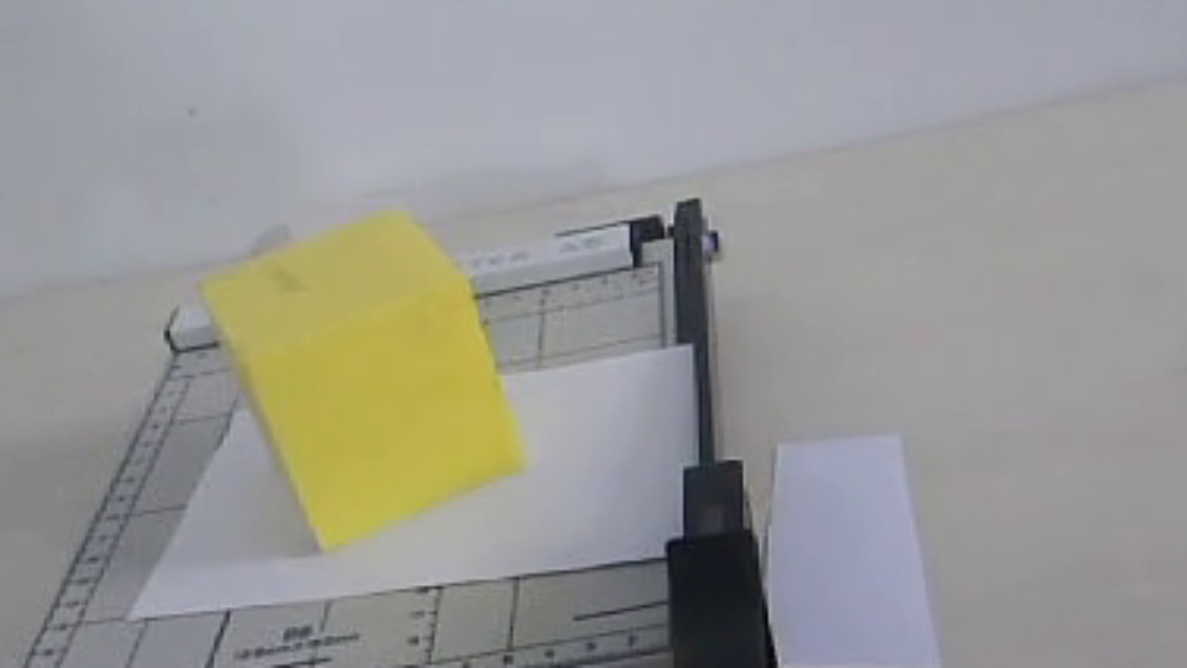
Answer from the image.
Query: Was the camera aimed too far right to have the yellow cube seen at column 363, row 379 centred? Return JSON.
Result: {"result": "yes"}
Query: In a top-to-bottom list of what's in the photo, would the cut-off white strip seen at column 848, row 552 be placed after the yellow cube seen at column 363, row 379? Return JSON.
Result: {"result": "yes"}
